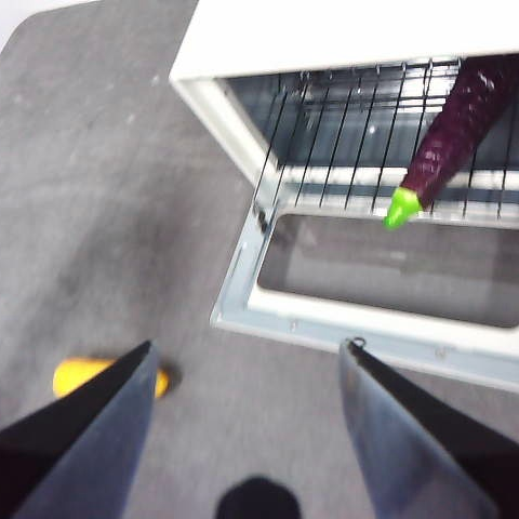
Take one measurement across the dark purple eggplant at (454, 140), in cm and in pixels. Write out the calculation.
True size: about 3.7 cm
Edges: (428, 127), (474, 151)
Size in pixels = sqrt((474 - 428)^2 + (151 - 127)^2) = 52 px
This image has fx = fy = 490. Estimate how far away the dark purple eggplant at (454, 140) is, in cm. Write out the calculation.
Distance from the camera = focal length * true size / size in pixels = 490 * 3.7 / 52 = 34.9 cm
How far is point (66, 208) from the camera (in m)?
0.662
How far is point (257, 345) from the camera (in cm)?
47.1
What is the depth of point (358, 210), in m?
0.451
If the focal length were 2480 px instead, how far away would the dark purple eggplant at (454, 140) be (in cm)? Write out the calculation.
Distance from the camera = focal length * true size / size in pixels = 2480 * 3.7 / 52 = 176.5 cm
